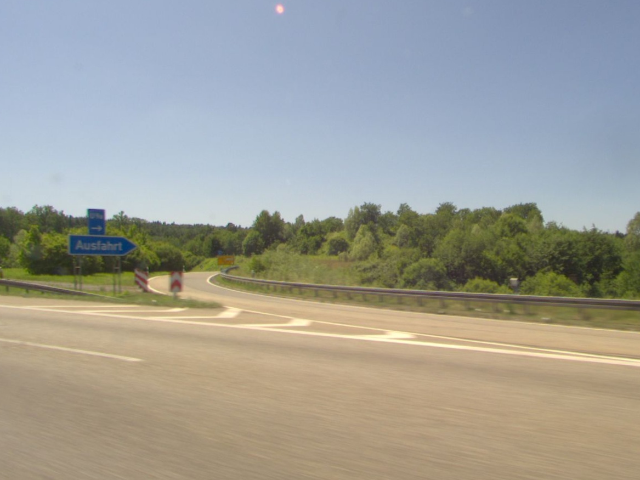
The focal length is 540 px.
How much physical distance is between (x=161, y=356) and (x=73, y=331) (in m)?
4.43

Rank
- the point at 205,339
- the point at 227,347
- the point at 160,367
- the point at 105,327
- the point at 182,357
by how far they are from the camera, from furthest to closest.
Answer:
the point at 105,327, the point at 205,339, the point at 227,347, the point at 182,357, the point at 160,367

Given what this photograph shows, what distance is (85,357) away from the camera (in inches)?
345

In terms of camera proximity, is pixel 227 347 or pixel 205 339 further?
pixel 205 339

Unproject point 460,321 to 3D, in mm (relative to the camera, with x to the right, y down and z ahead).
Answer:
(4290, 2363, 15894)

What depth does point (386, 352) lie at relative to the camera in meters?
8.97

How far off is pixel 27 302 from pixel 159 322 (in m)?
9.62

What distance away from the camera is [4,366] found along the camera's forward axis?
328 inches

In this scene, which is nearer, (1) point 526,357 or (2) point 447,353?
(1) point 526,357

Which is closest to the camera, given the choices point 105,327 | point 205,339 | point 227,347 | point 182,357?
point 182,357

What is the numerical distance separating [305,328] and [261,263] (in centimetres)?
4955

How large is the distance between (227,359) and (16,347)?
4.11 m

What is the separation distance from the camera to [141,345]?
395 inches

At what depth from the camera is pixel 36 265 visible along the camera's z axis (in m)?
54.5

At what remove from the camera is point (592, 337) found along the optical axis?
11.6m

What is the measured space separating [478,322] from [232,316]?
709cm

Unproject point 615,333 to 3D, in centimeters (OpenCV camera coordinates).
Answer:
(762, 231, 1298)

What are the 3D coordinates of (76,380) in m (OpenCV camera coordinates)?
(-3.05, 1.72, 7.24)

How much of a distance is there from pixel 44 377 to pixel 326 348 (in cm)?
420

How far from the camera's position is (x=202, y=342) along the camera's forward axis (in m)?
10.4

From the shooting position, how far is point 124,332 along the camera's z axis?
12.0m

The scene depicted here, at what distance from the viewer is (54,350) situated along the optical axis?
9.62 metres

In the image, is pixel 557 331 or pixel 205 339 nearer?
pixel 205 339
